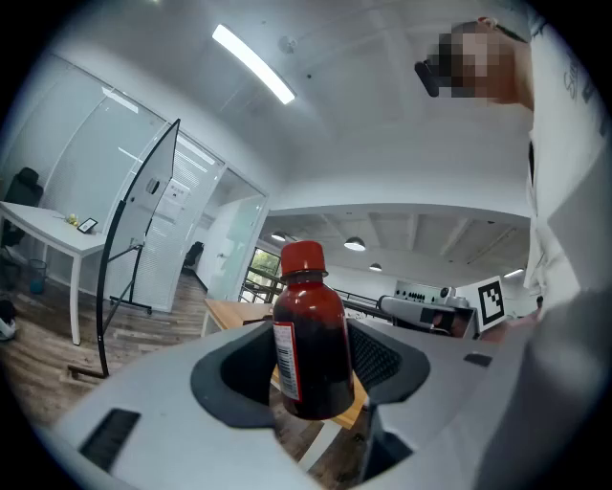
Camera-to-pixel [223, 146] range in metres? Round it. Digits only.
1.8
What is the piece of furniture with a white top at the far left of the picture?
It is a desk.
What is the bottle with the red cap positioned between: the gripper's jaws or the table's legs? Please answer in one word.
Jaws
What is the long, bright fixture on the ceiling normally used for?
It is normally used for lighting the room.
